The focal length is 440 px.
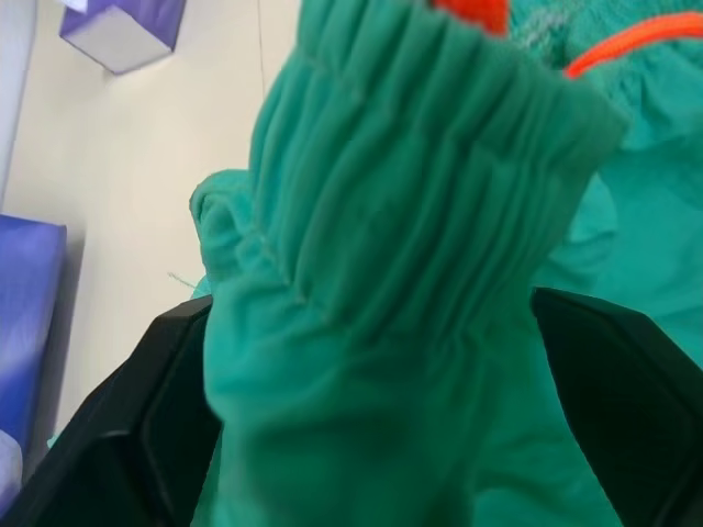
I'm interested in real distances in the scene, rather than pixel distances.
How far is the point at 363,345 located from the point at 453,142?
32 millimetres

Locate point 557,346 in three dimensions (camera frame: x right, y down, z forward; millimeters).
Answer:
(43, 17, 88)

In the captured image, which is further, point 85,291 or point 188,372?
point 85,291

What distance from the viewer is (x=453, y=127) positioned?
6.0cm

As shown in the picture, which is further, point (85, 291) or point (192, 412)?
point (85, 291)

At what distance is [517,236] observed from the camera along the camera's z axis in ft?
0.235

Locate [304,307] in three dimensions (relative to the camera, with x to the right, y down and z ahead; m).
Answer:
(-0.007, 0.006, 0.066)

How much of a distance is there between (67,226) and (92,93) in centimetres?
15.1

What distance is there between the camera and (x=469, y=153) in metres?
0.061

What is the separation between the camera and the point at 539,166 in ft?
0.229

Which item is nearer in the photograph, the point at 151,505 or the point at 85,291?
the point at 151,505

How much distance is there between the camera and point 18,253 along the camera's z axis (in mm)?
336

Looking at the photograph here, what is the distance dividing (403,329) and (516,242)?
2.5cm

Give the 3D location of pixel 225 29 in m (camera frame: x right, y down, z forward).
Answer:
(-0.101, -0.196, 0.357)

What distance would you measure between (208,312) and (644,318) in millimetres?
77

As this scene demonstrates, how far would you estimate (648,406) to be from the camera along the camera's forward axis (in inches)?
2.58

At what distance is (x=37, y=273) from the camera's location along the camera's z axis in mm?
340

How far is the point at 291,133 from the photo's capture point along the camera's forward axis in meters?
0.066

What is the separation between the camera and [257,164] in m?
0.071

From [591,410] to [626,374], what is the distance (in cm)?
1.2

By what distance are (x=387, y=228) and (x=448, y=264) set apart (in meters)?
0.012
